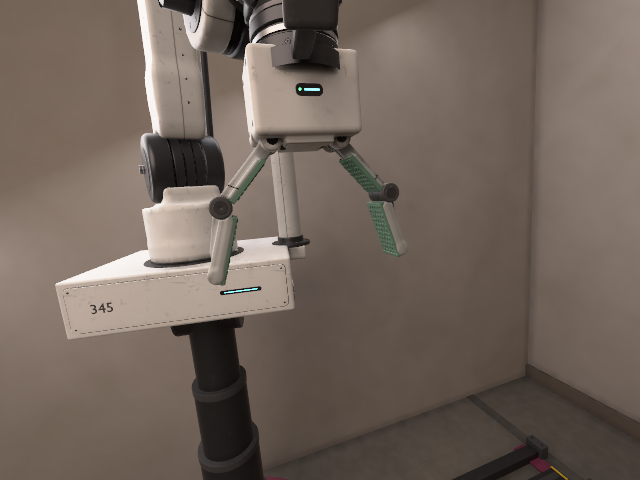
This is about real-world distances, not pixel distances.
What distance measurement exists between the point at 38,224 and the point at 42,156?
21.8 centimetres

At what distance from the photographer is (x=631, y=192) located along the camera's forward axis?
1.22 metres

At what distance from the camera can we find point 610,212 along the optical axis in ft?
4.24

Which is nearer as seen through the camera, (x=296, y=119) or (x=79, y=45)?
(x=296, y=119)

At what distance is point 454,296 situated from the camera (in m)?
1.52

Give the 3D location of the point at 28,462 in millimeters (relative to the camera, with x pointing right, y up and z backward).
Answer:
(-1017, -777, -1014)

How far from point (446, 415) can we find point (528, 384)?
1.928 ft

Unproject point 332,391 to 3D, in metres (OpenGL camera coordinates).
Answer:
(0.059, -0.710, -1.363)

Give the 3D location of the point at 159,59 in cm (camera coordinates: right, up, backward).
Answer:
(-26.3, 29.6, -47.6)

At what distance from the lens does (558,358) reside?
1.59 metres

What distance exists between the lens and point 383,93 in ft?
4.14

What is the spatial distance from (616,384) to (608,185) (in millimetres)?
923

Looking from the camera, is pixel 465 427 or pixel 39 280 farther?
pixel 465 427

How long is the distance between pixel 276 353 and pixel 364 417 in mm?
593

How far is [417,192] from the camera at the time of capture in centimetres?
137.6

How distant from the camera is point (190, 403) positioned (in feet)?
3.82

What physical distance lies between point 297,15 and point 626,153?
1716 mm

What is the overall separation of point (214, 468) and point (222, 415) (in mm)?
121

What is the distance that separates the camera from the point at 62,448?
104.2cm

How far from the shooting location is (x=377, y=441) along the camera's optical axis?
140.3 centimetres

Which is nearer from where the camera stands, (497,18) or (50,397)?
(50,397)

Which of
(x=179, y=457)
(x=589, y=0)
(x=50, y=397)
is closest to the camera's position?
(x=50, y=397)

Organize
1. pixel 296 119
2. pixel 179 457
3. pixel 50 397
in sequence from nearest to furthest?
pixel 296 119
pixel 50 397
pixel 179 457
